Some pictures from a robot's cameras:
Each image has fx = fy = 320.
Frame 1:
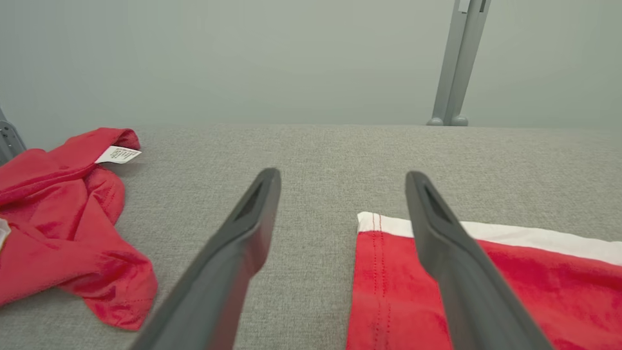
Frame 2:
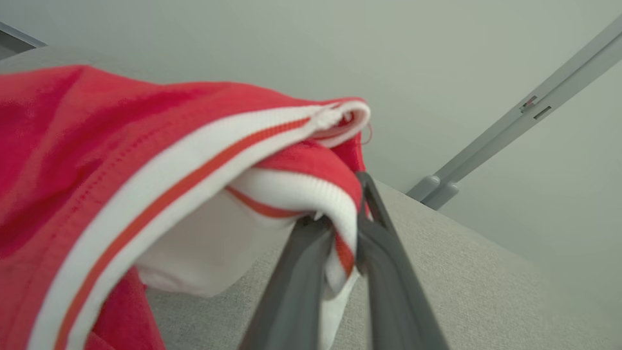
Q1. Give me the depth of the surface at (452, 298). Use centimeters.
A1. roughly 29.8cm

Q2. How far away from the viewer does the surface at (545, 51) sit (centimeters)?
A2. roughly 46.2cm

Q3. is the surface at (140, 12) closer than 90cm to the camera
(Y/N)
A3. Y

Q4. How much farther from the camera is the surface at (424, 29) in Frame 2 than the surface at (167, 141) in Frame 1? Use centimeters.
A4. 11.8cm

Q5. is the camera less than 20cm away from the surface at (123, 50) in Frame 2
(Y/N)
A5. N

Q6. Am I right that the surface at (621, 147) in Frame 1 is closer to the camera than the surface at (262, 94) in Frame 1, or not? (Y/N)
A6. Y

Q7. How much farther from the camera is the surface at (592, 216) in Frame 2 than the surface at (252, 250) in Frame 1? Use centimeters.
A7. 62.4cm

